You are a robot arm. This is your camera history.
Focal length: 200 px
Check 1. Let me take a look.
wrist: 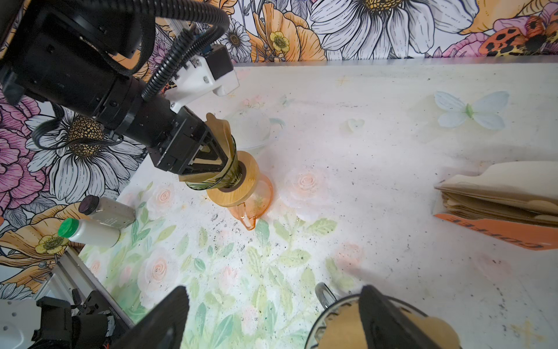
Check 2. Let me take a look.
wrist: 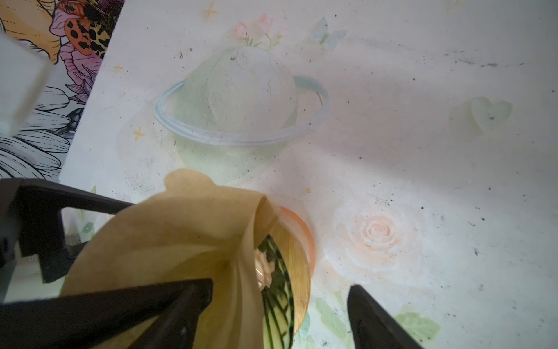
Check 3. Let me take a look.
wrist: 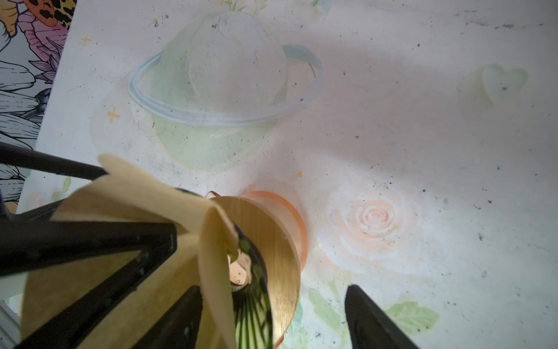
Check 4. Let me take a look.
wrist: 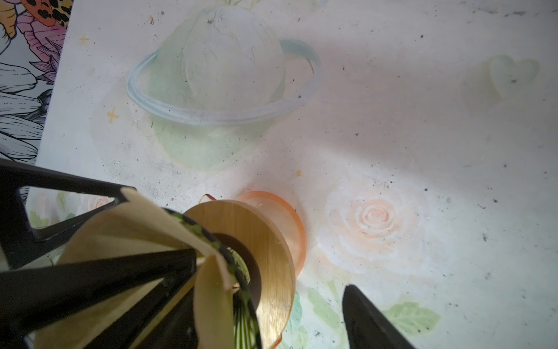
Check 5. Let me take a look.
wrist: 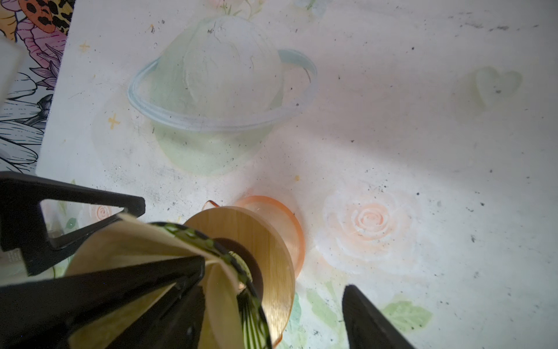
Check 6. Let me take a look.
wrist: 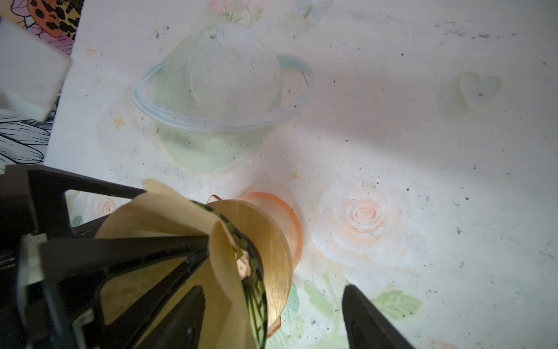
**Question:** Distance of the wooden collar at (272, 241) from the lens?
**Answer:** Roughly 0.141 meters.

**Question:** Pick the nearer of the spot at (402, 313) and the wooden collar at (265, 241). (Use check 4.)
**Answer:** That's the wooden collar at (265, 241).

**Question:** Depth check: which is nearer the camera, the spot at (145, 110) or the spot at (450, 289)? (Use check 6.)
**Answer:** The closer one is the spot at (450, 289).

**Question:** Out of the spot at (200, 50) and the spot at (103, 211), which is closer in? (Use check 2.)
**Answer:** I'd say the spot at (103, 211).

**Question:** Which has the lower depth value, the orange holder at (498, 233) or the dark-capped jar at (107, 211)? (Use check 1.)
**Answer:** Going with the orange holder.

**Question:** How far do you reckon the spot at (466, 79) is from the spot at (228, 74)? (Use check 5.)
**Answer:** Around 0.252 meters.

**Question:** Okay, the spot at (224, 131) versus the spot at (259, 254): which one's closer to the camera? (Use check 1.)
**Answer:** The nearer one is the spot at (224, 131).

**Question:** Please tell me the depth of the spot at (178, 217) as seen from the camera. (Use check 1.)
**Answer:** About 0.475 meters.

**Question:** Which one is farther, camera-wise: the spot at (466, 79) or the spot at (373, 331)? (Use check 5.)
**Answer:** I'd go with the spot at (466, 79).

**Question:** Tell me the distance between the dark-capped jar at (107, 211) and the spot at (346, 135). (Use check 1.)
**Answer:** roughly 0.578 meters

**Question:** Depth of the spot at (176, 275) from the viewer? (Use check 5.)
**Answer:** Depth: 0.100 meters.

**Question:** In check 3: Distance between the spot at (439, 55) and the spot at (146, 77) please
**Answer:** approx 0.359 meters

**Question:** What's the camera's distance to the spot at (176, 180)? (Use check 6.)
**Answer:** 0.284 meters.

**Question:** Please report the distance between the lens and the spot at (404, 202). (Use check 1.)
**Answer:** Close to 0.325 meters.

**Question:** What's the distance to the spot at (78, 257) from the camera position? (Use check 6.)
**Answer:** 0.073 meters.

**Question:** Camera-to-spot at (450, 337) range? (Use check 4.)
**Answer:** It's 0.178 meters away.

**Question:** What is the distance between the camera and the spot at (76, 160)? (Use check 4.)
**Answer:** The spot at (76, 160) sits about 0.320 meters away.

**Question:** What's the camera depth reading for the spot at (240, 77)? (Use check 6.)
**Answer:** That's 0.260 meters.

